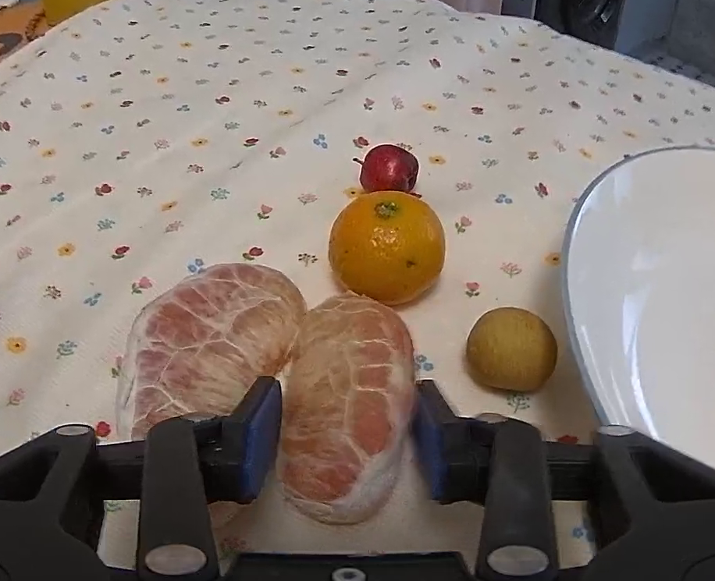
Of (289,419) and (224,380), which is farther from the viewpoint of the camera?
(224,380)

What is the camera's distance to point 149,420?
0.143 m

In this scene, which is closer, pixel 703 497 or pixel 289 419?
pixel 703 497

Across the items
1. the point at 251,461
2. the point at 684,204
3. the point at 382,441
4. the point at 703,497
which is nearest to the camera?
the point at 703,497

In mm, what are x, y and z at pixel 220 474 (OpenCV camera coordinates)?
(-23, 31, 92)

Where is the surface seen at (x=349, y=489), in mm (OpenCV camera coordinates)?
(-2, 43, 122)

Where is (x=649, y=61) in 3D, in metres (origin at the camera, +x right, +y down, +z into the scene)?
(1.260, -0.965, 2.135)

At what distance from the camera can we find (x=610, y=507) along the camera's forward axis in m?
0.073

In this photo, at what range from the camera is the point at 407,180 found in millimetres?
230

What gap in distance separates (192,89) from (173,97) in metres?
0.013

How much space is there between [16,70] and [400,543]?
354 millimetres

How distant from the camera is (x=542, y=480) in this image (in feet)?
0.250

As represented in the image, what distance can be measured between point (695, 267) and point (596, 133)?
0.370 feet

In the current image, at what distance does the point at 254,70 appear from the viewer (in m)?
0.325

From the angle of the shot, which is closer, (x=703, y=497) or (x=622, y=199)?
(x=703, y=497)

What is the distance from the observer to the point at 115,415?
0.159m

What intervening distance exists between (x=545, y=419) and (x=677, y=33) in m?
2.731

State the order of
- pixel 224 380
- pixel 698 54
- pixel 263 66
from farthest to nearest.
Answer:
1. pixel 698 54
2. pixel 263 66
3. pixel 224 380

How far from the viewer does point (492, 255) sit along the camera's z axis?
22.0 centimetres

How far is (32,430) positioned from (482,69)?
0.315m

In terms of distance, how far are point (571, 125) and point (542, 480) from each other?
0.251 metres

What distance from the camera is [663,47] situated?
224.3 cm

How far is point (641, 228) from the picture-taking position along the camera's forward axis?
0.645 feet
